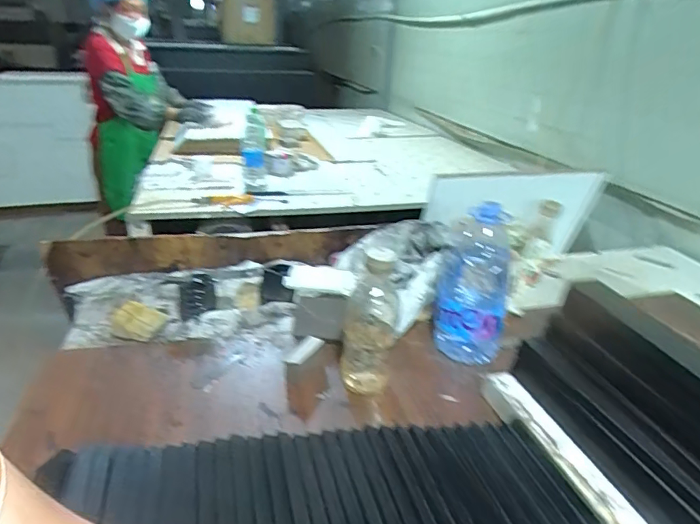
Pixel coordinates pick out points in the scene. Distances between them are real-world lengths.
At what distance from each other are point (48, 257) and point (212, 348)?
426 millimetres

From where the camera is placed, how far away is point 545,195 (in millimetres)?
952

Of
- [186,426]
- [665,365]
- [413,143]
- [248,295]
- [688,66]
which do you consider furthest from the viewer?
[413,143]

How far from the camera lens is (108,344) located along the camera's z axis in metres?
0.768

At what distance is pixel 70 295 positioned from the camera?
91.1 centimetres

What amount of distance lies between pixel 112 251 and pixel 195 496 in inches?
23.38

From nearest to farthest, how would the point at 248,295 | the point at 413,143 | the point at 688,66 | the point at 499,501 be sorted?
the point at 499,501, the point at 248,295, the point at 688,66, the point at 413,143

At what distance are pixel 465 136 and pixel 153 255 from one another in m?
1.380

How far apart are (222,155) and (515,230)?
3.511ft

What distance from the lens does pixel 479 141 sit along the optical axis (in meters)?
1.845

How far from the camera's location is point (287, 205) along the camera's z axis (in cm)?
141.0

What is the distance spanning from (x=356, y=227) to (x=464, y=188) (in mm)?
235

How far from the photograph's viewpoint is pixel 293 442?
0.539m

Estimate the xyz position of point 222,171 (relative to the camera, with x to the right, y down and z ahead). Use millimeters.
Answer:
(-434, -307, 1608)

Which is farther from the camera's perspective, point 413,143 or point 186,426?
point 413,143

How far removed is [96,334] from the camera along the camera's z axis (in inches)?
31.05

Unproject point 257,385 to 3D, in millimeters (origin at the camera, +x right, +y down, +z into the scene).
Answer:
(-133, 177, 679)

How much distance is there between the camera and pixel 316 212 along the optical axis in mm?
1366

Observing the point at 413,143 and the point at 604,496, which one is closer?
the point at 604,496

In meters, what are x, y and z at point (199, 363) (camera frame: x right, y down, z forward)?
(-0.228, 0.155, 0.721)

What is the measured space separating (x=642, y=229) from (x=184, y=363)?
113.6cm

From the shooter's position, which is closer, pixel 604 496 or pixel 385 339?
pixel 604 496

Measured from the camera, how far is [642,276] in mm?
1041
